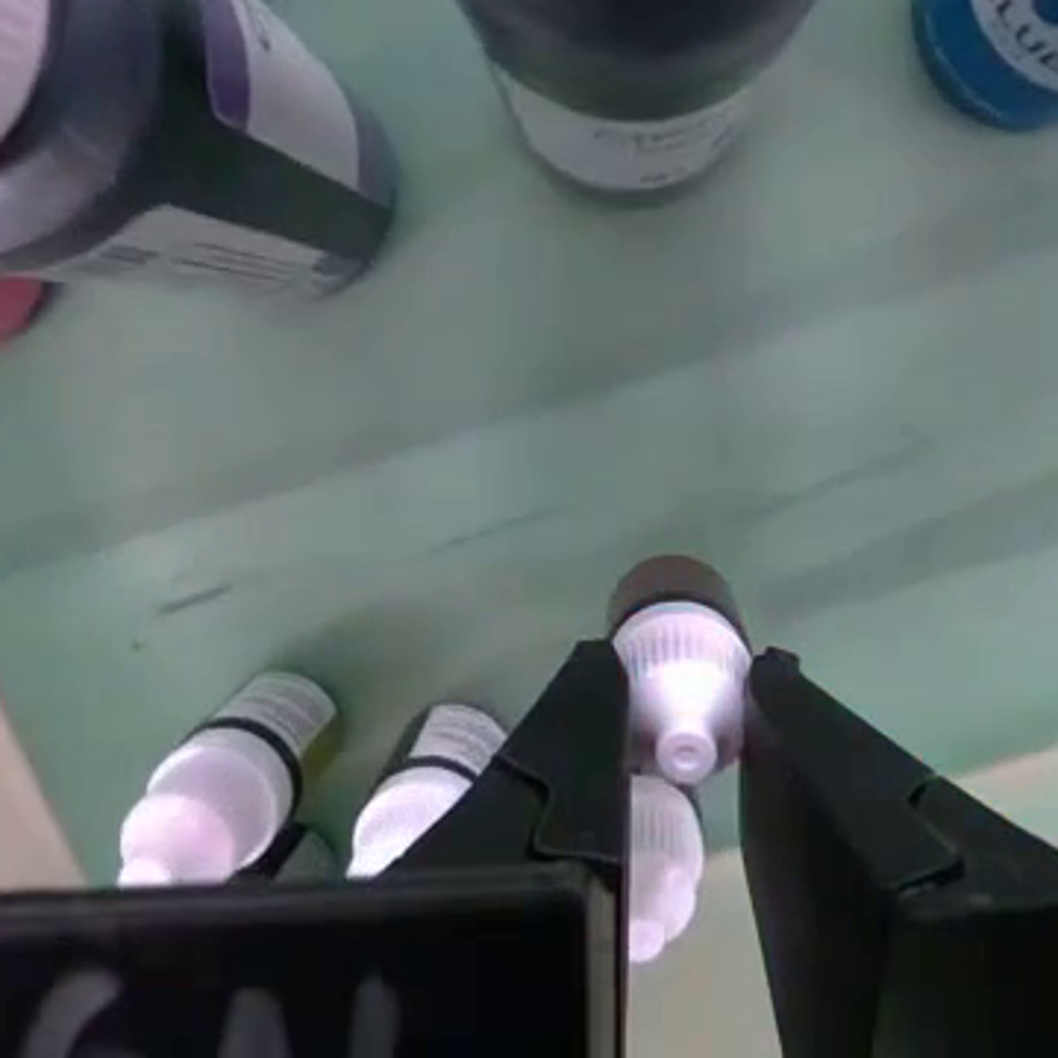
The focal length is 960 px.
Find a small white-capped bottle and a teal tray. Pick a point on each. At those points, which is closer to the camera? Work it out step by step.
Small white-capped bottle: at (210, 818), depth: about 11.5 cm
Teal tray: at (1000, 380), depth: about 14.5 cm
Depths: 11.5 < 14.5
Closer to the camera: small white-capped bottle
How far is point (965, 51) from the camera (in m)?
0.122
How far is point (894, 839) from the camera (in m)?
0.065
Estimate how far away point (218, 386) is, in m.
0.145
